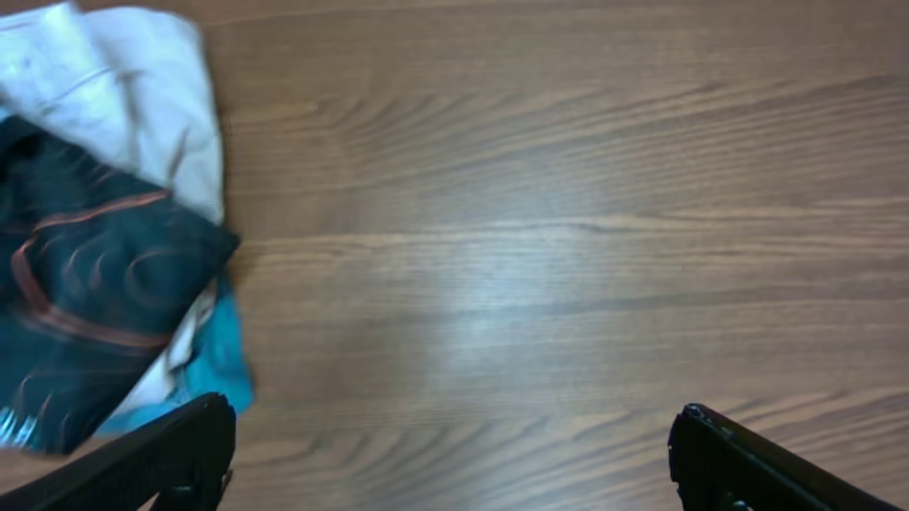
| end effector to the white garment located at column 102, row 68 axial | 9.8 inches. |
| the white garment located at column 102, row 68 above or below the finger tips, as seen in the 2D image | Above. |
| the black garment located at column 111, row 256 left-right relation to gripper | Left. |
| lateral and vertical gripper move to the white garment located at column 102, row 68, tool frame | Left: 9.0 inches, up: 2.0 inches. |
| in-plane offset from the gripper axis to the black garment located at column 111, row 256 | Left: 7.6 inches, down: 1.6 inches. |
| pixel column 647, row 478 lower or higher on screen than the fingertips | Lower. |
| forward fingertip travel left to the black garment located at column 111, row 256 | 6.3 inches. |
